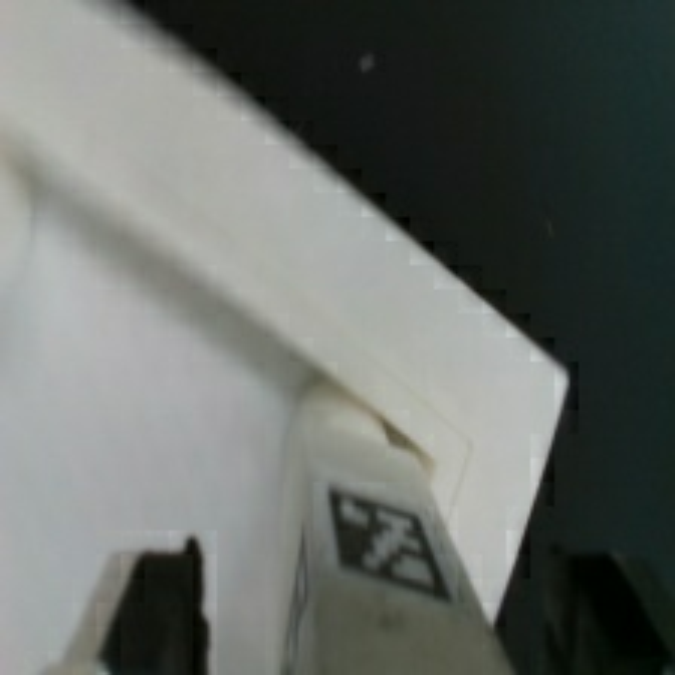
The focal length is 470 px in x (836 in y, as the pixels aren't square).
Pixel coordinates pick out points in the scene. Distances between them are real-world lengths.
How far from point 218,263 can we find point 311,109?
0.04 metres

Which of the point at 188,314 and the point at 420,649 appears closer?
the point at 420,649

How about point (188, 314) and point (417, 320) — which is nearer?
point (417, 320)

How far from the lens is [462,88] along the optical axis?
146 mm

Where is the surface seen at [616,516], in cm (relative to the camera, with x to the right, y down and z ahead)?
(9.5, 3.6, 16.5)

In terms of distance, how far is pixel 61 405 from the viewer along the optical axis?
0.472ft

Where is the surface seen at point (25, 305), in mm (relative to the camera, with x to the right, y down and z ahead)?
(-93, -4, 140)

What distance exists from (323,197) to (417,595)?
0.194 feet

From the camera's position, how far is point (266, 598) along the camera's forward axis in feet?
0.51

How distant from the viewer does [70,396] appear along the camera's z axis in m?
0.14

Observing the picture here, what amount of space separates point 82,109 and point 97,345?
46 mm

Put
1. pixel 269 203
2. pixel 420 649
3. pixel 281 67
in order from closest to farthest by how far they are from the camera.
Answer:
1. pixel 420 649
2. pixel 269 203
3. pixel 281 67

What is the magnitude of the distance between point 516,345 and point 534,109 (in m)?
0.05

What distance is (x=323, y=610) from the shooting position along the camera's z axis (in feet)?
0.24

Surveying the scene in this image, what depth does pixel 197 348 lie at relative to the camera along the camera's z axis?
146 mm

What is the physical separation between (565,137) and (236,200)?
103mm

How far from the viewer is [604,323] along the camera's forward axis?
157 mm

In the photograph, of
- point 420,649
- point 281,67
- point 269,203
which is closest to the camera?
point 420,649

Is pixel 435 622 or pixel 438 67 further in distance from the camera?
pixel 438 67

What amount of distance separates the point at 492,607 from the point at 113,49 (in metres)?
0.13

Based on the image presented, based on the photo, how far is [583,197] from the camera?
152mm

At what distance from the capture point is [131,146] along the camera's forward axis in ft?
0.37

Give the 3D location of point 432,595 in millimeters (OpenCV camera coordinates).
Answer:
(15, 25, 82)
